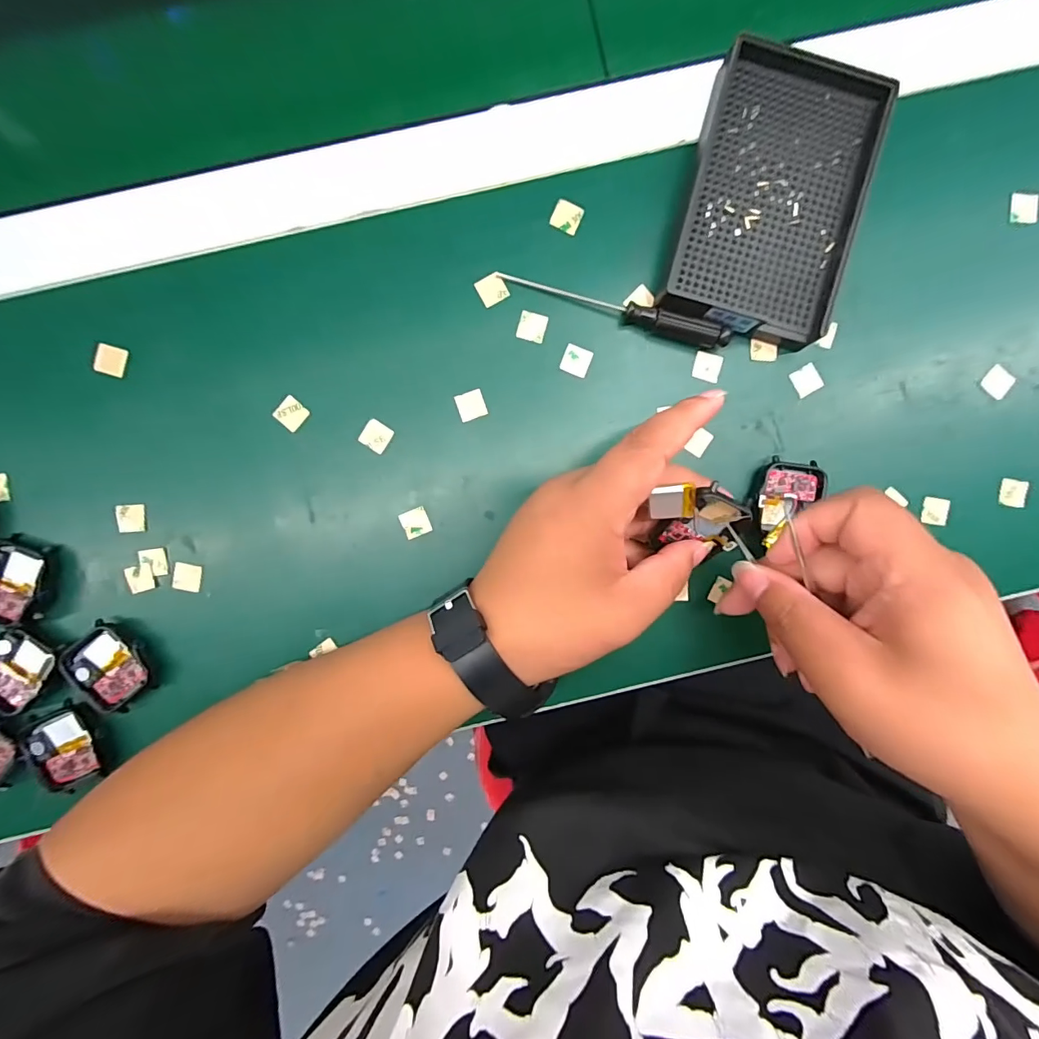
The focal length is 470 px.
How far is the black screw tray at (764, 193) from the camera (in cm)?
25.4
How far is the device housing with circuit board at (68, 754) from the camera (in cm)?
26.2
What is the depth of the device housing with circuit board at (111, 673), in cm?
26.3
